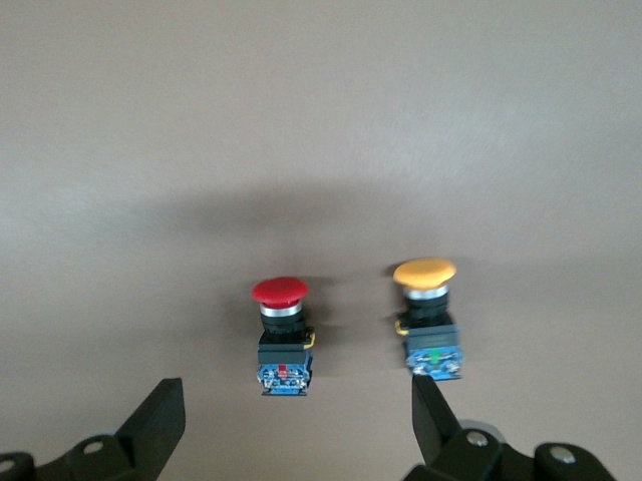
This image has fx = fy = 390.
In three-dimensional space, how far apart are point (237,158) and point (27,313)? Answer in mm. Around 209 mm.
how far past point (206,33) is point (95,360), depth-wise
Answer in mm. Around 48 mm.
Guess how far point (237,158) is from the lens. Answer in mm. Around 267 mm.
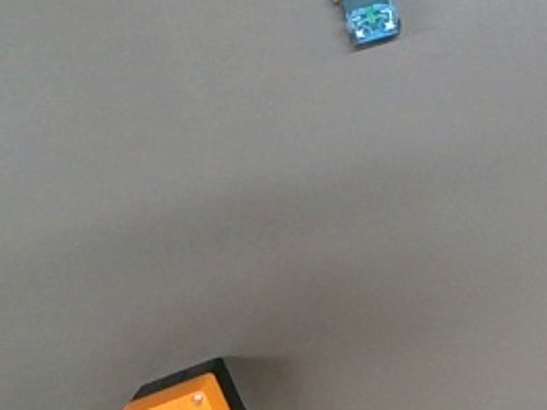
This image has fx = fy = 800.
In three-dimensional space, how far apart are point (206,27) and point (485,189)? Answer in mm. Around 234 mm.
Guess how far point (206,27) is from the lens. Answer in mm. Around 583 mm.
